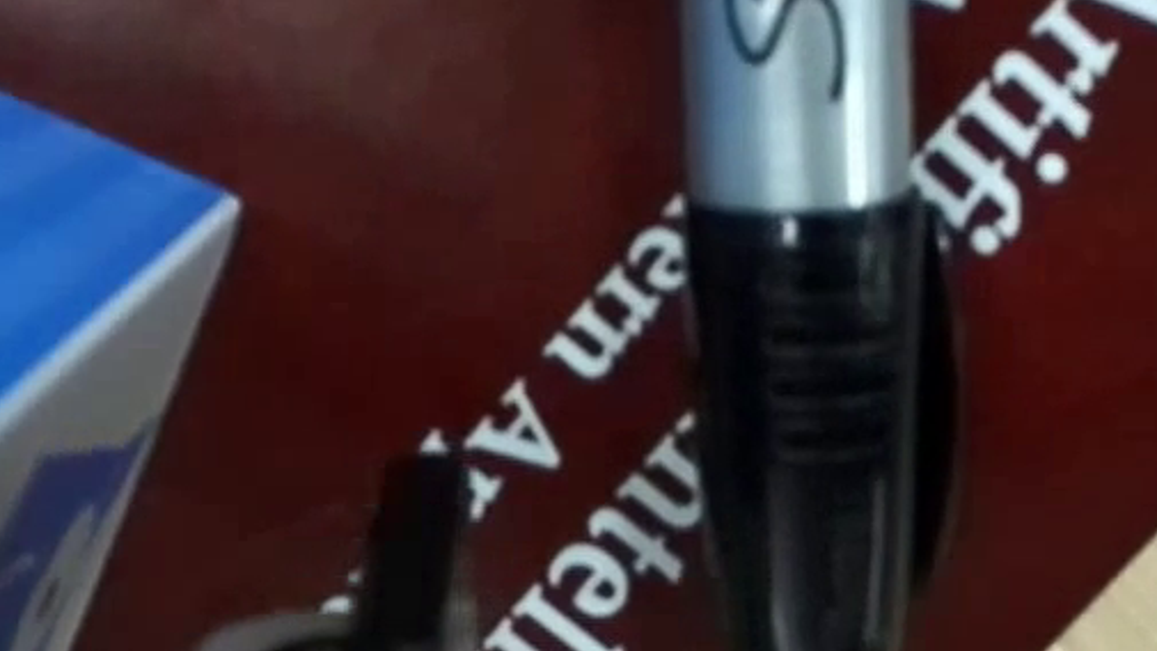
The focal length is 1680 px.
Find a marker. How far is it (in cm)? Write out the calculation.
Position in the image: (803, 565)
Endpoints: (689, 103), (911, 98)
Size in pixels = √((911 − 689)² + (103 − 98)²) = 222 px
Real size ≈ 2.0 cm
Depth = focal length × real size / size in pixels = 1680 × 2.0 / 222 = 15.1 cm
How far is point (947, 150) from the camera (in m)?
0.172
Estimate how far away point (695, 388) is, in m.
0.163
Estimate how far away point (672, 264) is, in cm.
17.4
